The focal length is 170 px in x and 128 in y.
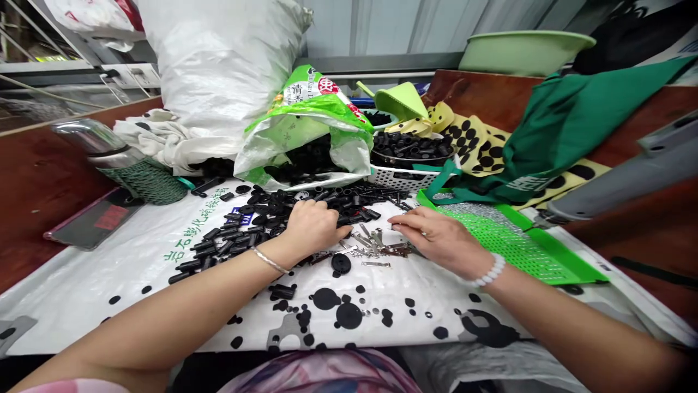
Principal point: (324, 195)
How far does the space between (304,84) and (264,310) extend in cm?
55.2

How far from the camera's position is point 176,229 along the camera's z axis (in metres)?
0.356

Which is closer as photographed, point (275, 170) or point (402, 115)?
point (275, 170)

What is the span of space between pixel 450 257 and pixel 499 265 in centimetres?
4.7

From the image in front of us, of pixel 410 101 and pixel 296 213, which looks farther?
pixel 410 101

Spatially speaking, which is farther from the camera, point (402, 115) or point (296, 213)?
point (402, 115)

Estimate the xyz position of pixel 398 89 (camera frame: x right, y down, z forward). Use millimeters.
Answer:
(212, -401, 484)

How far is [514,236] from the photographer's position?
1.015 feet

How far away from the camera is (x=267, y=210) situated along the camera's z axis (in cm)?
38.1

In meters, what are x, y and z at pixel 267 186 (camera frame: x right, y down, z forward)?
(-0.135, -0.027, 0.405)

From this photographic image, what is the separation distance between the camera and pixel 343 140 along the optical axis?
331 millimetres

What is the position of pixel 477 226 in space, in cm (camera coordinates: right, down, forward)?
(29.7, 8.0, 32.8)

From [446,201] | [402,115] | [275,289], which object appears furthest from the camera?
[402,115]

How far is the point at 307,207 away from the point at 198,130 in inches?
16.02

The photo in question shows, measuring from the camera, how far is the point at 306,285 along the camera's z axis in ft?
0.848

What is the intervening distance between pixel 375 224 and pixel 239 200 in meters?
0.334

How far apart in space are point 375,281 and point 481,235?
23.1 cm

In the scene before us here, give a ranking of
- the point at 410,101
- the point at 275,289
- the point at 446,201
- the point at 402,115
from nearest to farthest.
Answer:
1. the point at 275,289
2. the point at 446,201
3. the point at 410,101
4. the point at 402,115

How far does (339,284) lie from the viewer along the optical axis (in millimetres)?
256

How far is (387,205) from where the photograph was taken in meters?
0.390

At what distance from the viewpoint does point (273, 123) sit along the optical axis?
26.0 cm

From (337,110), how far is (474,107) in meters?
0.408

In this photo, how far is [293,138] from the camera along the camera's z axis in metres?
0.332
